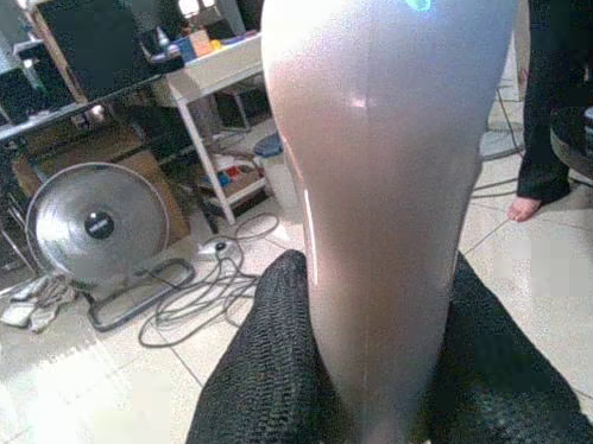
Question: Now find how far the spot at column 353, row 388 is from the spot at column 317, row 331. In cm, please.
Answer: 0.9cm

Question: What's the camera depth reading for the spot at column 313, row 295, in cm?
Answer: 6.4cm

Question: what is distance between the spot at column 353, row 399 and the spot at column 492, row 405
In cm, please.
Answer: 1.9cm

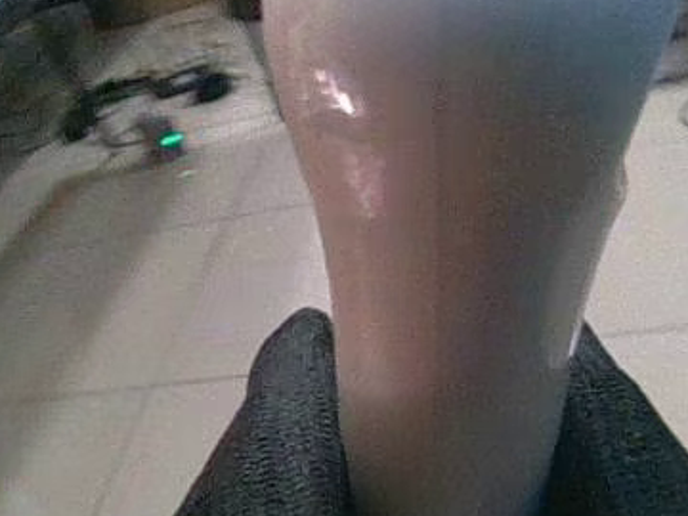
Question: Now find how far the spot at column 637, row 427 is from the spot at column 494, row 505. In cm, please.
Answer: 1.5cm

Question: What's the camera depth reading for the spot at column 606, row 495, in cm?
Answer: 6.2cm

Question: what is distance between the spot at column 637, row 92 and the spot at column 283, row 400
In cm, please.
Answer: 3.9cm

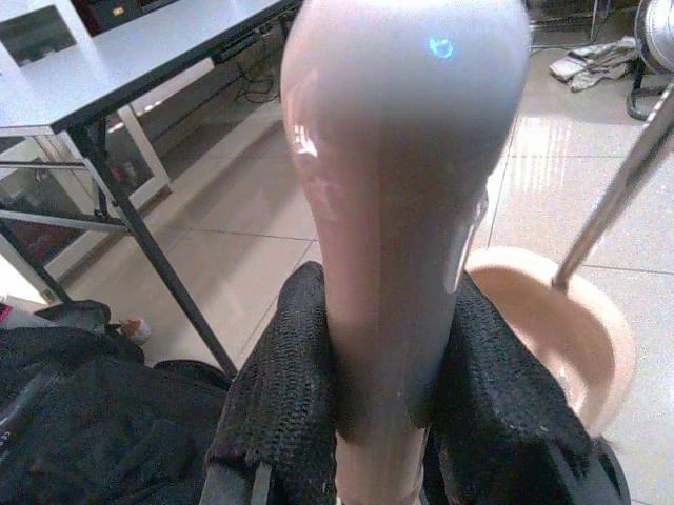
Question: Now find how far the spot at column 7, row 468 is from the spot at column 71, row 127. In cm, please.
Answer: 62.0cm

Question: What's the camera depth reading for the spot at column 39, row 57, in cm?
Answer: 132.0cm

Question: what is distance between the spot at column 592, row 330 and the spot at column 503, row 363
In cm, please.
Answer: 48.7cm

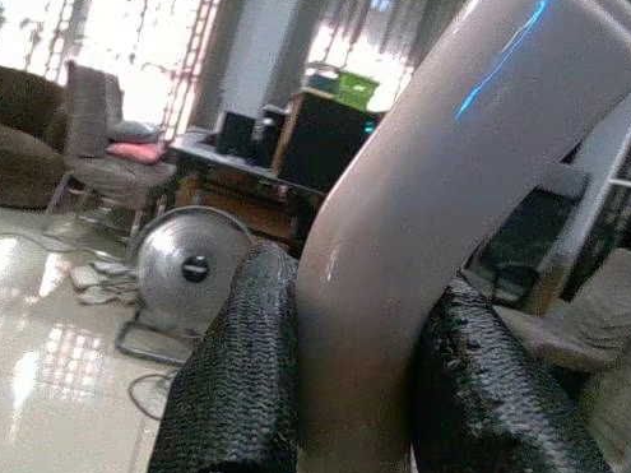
Question: Now find how far the spot at column 370, row 418 is from the spot at column 74, row 395. In cm, please.
Answer: 139.4cm

Question: What's the camera depth reading for the spot at column 370, row 418, in cm?
Answer: 7.7cm

Question: what is distance between the spot at column 302, row 273 and the spot at column 365, row 421
In cm, please.
Answer: 2.4cm

